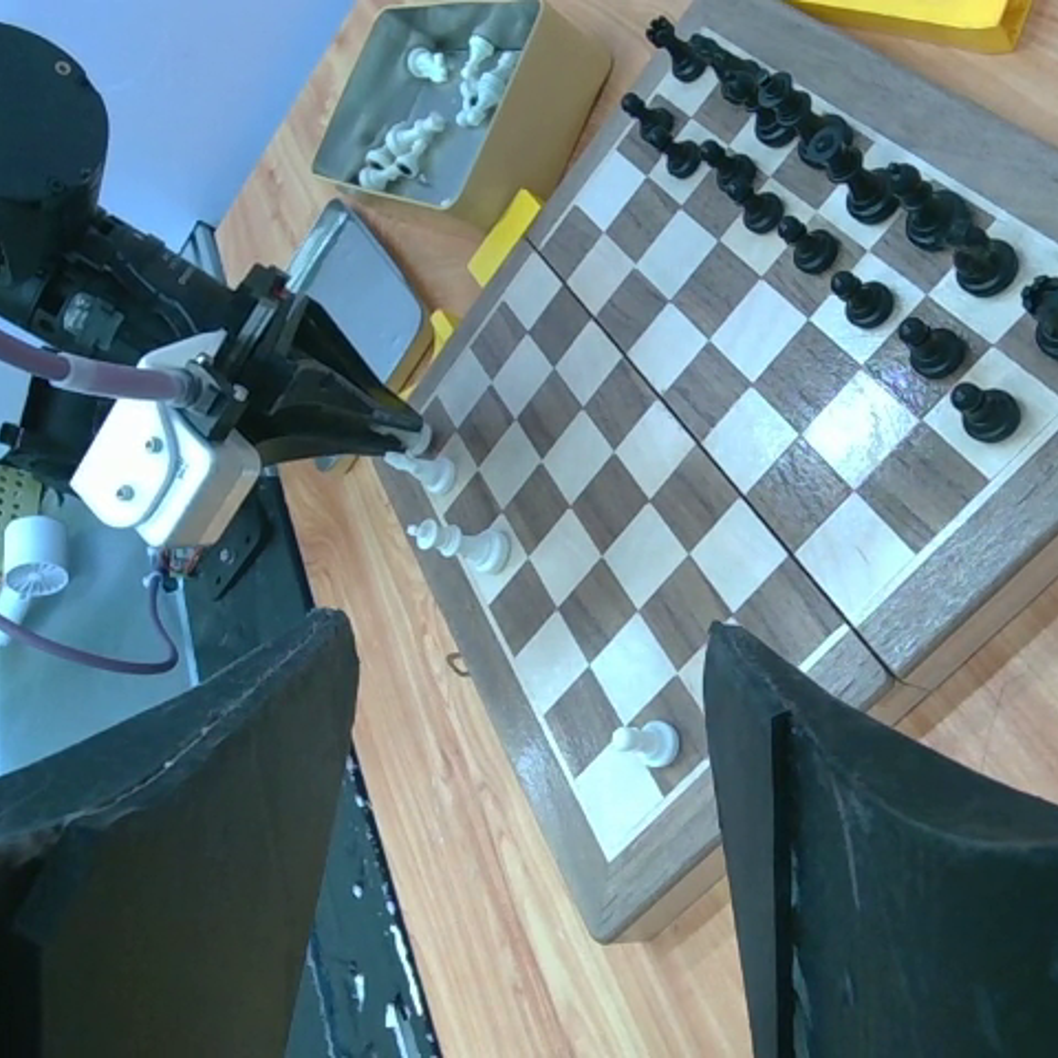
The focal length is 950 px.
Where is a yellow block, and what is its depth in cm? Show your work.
Pixel: (523, 208)
Edges: (476, 276), (532, 197)
Span in pixels = sqrt((532 - 476)**2 + (276 - 197)**2) = 97 px
Actual span ~ 4.8 cm
Distance = focal length * actual span / span in pixels = 950 * 4.8 / 97 = 47.0 cm
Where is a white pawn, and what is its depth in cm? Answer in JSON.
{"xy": [646, 743], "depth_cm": 32.2}
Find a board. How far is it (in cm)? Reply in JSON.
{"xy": [913, 523], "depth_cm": 28.6}
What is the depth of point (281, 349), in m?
0.360
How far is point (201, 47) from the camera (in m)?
0.757
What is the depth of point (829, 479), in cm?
30.9
